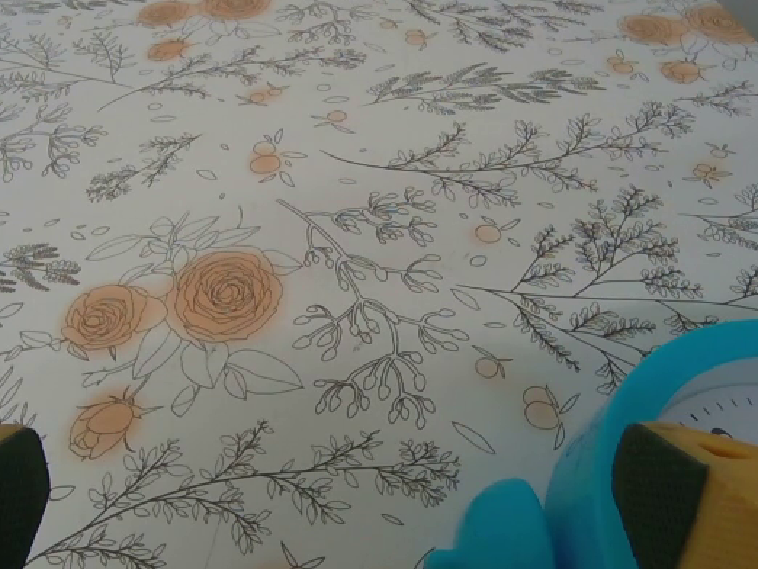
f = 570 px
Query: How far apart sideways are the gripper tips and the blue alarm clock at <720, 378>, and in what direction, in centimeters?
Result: From here, 9.2 cm to the right.
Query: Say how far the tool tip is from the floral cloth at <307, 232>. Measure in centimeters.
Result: Roughly 12.7 cm.
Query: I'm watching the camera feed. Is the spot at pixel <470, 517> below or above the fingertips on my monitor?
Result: In the camera image, the spot at pixel <470, 517> is below the fingertips.
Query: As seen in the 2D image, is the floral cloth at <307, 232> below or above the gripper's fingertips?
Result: The floral cloth at <307, 232> appears above the gripper's fingertips in the 2D image.
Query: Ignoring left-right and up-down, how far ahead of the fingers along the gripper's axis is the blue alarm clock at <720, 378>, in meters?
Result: Around 0.037 m forward.
